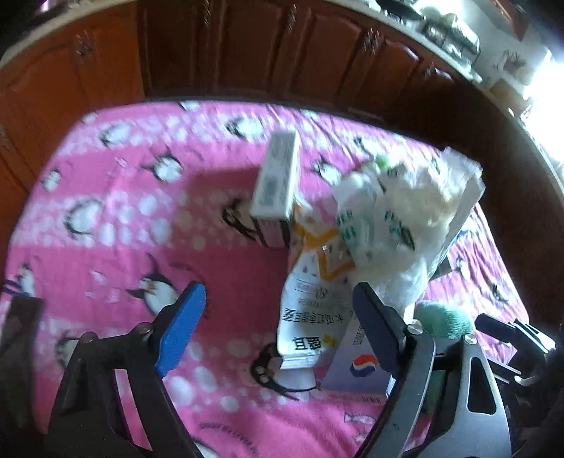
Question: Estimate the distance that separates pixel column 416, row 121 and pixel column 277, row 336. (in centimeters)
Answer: approximately 165.6 cm

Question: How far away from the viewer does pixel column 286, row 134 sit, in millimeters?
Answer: approximately 198 mm

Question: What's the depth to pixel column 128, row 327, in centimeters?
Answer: approximately 13.5 cm

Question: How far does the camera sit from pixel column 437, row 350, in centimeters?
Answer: approximately 5.7 cm

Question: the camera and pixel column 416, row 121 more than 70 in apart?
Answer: no

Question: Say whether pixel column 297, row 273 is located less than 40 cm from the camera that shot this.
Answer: yes

